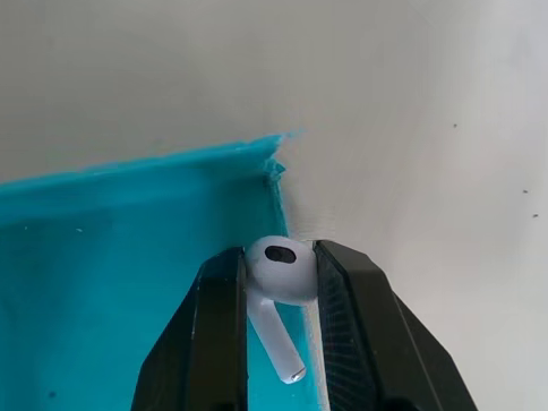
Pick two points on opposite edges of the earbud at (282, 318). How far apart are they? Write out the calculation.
Real span ≈ 3.3 cm
Edges: (279, 235), (286, 383)
Span in pixels = √((286 − 279)² + (383 − 235)²) = 148 px
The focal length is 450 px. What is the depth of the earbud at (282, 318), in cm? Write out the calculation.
Depth = focal length × real span / span in pixels = 450 × 3.3 / 148 = 10.0 cm
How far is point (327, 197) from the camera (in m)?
0.118
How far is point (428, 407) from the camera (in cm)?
5.9
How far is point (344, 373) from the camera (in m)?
0.073
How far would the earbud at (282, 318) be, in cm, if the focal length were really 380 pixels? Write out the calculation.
Depth = focal length × real span / span in pixels = 380 × 3.3 / 148 = 8.5 cm
